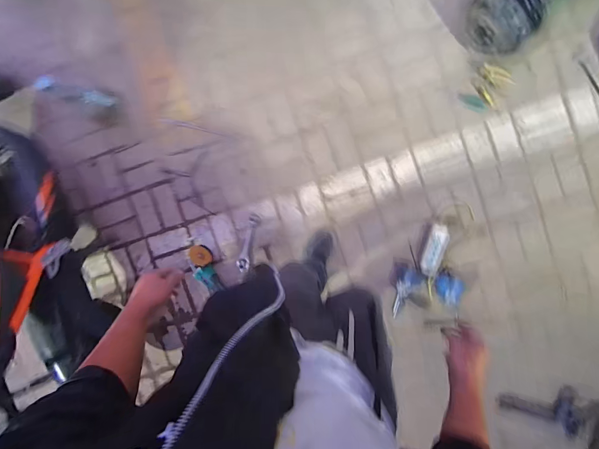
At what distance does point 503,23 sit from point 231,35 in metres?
0.97

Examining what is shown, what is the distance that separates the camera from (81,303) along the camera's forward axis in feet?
3.65

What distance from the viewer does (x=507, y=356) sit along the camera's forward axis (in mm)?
1431

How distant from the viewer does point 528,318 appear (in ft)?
4.52

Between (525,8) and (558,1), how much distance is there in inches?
9.82

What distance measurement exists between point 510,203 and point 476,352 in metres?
0.99

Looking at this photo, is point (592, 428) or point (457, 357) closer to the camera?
point (457, 357)

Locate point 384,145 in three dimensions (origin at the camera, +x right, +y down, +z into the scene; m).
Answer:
(0.345, -0.324, 1.343)

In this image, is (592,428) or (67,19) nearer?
(67,19)

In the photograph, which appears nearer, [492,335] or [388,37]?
[388,37]

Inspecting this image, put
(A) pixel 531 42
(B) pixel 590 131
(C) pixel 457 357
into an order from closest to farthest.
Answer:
(C) pixel 457 357 < (A) pixel 531 42 < (B) pixel 590 131

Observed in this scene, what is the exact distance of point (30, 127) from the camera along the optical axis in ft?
4.46

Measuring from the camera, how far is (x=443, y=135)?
1335 millimetres

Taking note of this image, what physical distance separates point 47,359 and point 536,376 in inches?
71.26

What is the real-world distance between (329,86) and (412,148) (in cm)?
41.9

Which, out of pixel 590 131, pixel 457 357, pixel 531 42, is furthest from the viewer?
pixel 590 131

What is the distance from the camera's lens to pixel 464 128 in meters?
1.32

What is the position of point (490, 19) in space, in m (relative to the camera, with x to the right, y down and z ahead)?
(0.668, -0.715, 1.150)

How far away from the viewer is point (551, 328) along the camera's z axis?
1.36m

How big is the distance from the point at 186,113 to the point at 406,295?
1.16 meters

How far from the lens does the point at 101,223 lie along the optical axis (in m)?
1.40

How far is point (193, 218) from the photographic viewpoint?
4.556 feet

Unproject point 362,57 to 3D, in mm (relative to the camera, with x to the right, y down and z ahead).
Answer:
(254, -668, 1314)
